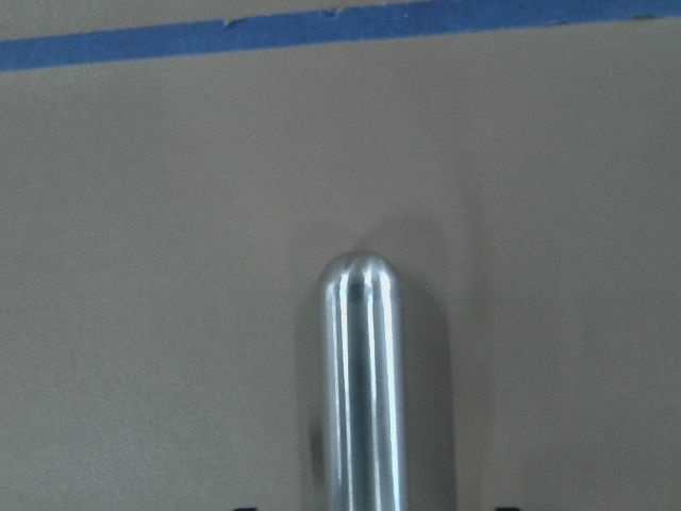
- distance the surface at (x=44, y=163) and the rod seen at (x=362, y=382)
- Approx. 126 mm
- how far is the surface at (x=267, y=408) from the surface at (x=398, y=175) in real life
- Approx. 86 mm
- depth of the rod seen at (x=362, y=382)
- Approx. 140 mm
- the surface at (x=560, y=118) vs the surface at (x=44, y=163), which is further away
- The surface at (x=44, y=163)
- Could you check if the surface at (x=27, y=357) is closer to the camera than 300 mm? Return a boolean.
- True
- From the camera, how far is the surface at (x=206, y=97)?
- Approx. 154 mm
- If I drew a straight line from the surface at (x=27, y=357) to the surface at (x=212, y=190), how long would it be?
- Approx. 90 mm
